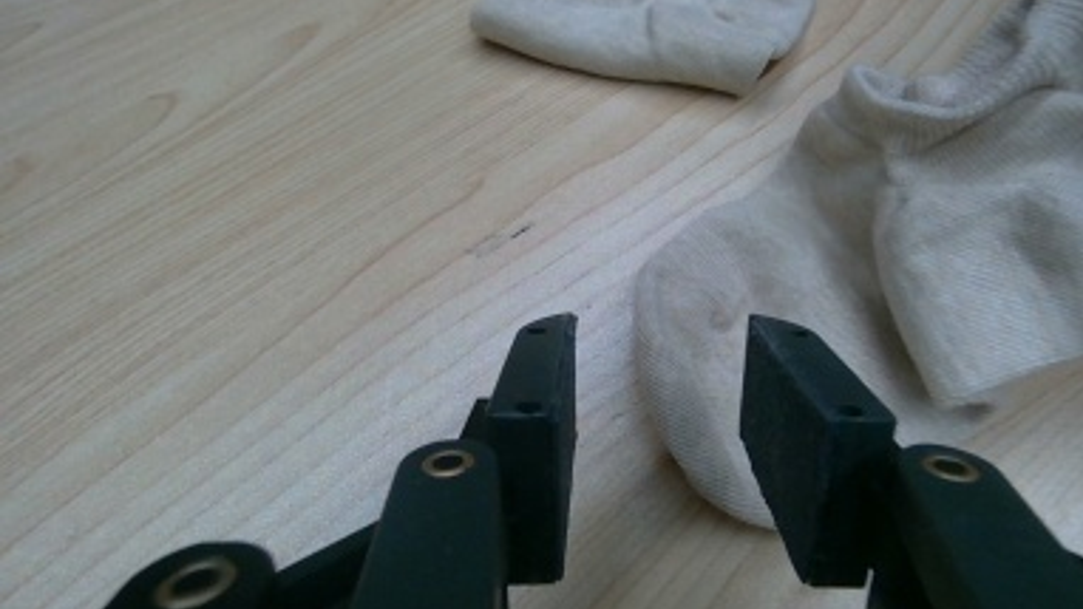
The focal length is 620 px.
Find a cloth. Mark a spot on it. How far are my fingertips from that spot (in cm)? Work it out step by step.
Where the fingertips would meet: at (657, 367), depth ≈ 11.2 cm
Cloth: at (681, 38), depth ≈ 17.9 cm
Forward = object depth - fingertip depth = 17.9 - 11.2 = 6.7 cm
Right of the fingertips ≈ 1.4 cm
Down from the fingertips ≈ -9.3 cm
Straight-line distance = √(forward² + right² + down²) = √(6.7² + 1.4² + (-9.3)²) = 11.5 cm
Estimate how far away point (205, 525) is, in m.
0.12
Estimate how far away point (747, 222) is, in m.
0.16
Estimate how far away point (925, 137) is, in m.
0.13
